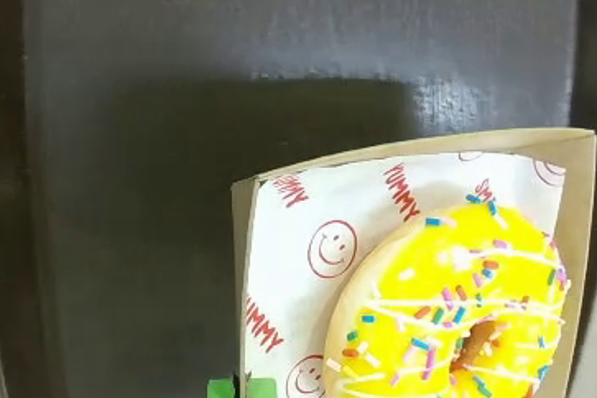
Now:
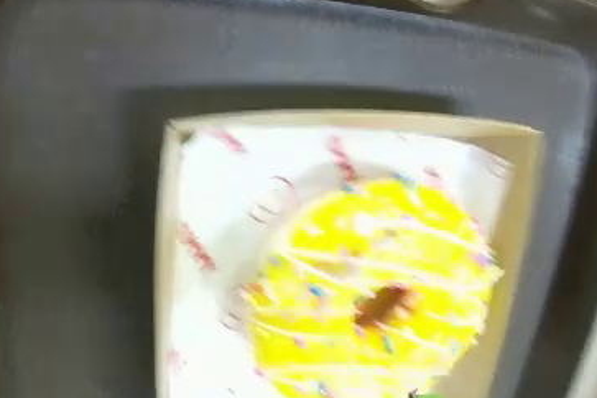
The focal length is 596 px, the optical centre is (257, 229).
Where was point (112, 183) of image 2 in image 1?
[121, 32]
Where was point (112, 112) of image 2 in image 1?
out of view
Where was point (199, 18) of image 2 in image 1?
out of view
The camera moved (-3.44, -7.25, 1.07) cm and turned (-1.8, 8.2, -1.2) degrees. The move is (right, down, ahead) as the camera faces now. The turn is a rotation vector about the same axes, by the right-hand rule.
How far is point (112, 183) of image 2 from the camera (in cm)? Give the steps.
Match in image 1: (121, 32)
Lens distortion: too large to triangulate
Estimated depth ≈ 20.6 cm
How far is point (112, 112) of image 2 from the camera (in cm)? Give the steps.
Match in image 1: out of view, so can't triangulate
Estimated depth ≈ 19.9 cm
